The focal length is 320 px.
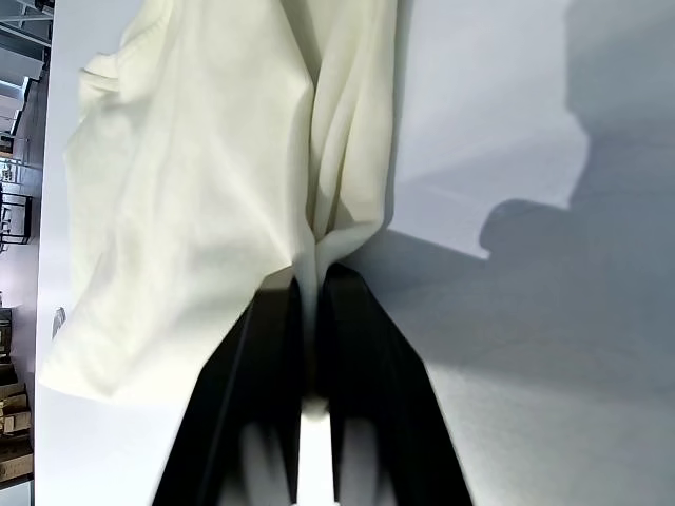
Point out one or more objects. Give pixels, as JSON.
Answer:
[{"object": "cloth", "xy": [199, 189]}]

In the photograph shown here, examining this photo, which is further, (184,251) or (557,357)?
(184,251)

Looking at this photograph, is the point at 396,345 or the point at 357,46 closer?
the point at 396,345

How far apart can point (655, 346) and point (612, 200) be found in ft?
0.100

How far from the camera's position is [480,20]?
0.264ft

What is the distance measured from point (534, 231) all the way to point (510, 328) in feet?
0.075

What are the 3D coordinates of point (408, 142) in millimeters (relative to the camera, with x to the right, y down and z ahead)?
(19, -35, 90)

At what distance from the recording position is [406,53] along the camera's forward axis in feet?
0.293

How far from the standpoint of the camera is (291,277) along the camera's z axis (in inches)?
3.01

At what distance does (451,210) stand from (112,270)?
19.1cm

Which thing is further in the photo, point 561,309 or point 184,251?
point 184,251

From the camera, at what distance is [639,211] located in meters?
0.063

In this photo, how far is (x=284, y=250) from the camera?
10.2 centimetres

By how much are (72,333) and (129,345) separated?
6.7 centimetres

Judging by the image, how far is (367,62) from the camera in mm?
89

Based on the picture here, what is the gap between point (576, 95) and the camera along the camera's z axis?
0.068 m

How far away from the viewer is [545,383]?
7.1 cm

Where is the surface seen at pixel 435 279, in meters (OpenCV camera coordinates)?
(0.025, 0.003, 0.085)
